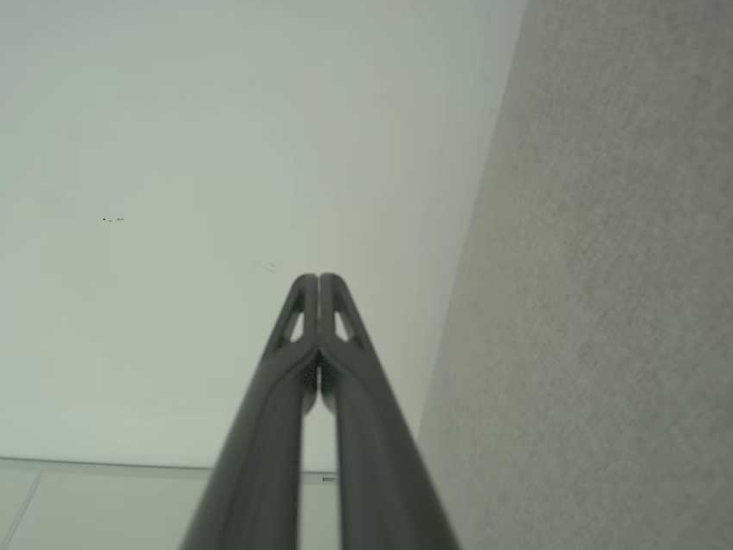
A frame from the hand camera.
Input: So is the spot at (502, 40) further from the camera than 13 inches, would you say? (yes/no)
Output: Yes
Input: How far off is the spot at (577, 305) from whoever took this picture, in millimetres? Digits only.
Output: 227
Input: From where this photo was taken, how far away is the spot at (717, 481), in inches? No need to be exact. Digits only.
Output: 6
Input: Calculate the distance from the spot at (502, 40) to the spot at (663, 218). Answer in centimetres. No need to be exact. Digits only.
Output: 42
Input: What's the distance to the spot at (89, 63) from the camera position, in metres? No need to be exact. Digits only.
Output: 0.46
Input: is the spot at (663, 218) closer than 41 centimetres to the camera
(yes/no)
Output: Yes
